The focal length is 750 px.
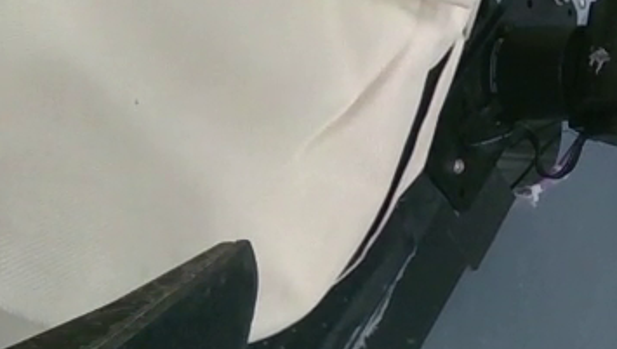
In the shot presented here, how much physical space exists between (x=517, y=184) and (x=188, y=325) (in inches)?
17.14

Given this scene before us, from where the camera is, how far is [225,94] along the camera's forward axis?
27.4 centimetres

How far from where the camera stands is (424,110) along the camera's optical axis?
1.076 feet

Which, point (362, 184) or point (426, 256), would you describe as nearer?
point (362, 184)

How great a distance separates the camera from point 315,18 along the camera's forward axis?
0.286 metres

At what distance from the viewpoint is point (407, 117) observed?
1.052 feet

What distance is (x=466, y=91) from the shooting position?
0.465m

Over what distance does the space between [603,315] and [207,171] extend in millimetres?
483

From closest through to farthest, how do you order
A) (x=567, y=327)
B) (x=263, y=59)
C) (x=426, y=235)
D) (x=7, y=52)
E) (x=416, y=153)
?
(x=7, y=52), (x=263, y=59), (x=416, y=153), (x=426, y=235), (x=567, y=327)

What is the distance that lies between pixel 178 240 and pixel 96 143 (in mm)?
42

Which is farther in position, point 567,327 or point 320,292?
point 567,327

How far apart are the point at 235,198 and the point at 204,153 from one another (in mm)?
21

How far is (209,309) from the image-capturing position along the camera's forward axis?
0.128 m

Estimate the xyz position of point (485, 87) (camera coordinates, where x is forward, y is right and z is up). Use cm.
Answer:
(47.3, 11.4, 5.6)

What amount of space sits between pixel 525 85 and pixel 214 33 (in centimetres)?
25.2

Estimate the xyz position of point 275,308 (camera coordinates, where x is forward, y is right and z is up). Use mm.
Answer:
(286, -10, -48)

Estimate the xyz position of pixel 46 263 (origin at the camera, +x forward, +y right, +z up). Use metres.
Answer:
(0.232, -0.071, -0.024)

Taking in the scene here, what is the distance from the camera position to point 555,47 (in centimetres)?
43.7

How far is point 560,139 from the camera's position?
537 millimetres

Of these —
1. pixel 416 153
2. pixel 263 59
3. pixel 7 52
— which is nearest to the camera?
pixel 7 52

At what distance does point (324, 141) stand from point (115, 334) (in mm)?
203

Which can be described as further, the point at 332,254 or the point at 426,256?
the point at 426,256

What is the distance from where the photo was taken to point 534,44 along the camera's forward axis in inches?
17.78
